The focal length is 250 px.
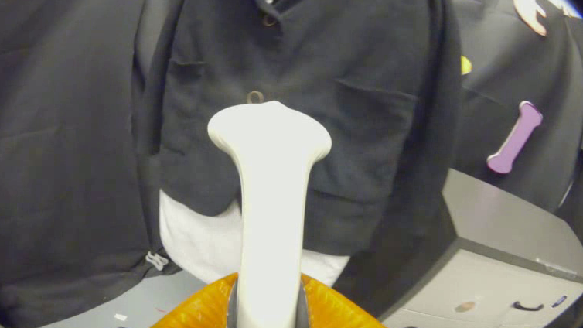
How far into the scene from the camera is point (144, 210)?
1089 millimetres

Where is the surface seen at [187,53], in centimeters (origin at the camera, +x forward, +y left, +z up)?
(31.8, 15.2, 19.5)

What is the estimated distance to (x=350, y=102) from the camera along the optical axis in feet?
0.88

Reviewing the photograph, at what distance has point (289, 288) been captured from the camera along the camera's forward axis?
0.347 ft

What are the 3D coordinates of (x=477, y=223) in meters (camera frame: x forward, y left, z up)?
(0.246, -0.245, -0.082)

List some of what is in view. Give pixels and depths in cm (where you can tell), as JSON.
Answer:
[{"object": "drawer", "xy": [504, 266]}, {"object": "brown button", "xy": [254, 96], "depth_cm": 29.7}, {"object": "black button-front jacket", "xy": [310, 72], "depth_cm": 27.3}, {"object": "white garment steamer", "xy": [272, 203], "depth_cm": 13.2}]

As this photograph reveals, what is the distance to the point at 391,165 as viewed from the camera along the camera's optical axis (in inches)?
10.96

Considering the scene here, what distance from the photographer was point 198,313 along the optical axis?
0.274 ft

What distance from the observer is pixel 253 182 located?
0.459 ft

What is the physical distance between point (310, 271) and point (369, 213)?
12.6cm

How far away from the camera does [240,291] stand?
0.346 ft

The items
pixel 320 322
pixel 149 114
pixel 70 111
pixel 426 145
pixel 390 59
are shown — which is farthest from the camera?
pixel 70 111

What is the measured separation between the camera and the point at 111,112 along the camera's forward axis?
738 millimetres

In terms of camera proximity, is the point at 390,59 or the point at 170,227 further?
the point at 170,227

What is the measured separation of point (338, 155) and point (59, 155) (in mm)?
931

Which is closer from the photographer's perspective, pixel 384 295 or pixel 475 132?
pixel 384 295

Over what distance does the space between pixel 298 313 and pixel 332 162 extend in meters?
0.22

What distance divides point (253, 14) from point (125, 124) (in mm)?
814
